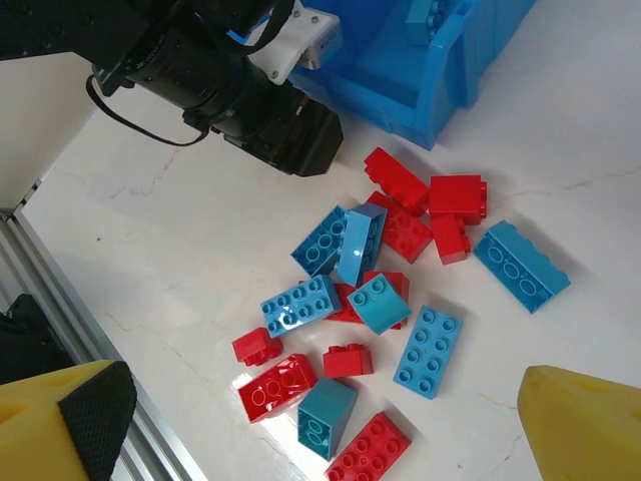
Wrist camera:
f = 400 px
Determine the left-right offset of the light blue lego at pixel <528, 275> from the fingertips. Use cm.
14.8 centimetres right
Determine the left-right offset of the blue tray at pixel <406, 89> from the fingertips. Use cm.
8.2 centimetres right
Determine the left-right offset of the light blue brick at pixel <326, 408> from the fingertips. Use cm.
0.3 centimetres right
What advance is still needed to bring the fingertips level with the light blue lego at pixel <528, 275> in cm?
17.4 centimetres
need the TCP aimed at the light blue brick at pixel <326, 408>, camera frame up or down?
down
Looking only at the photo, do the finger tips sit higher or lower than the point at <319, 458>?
higher
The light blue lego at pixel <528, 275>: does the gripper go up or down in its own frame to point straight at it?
down
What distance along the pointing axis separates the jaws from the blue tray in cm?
34.5 centimetres
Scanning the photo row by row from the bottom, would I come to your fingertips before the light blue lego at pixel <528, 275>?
yes
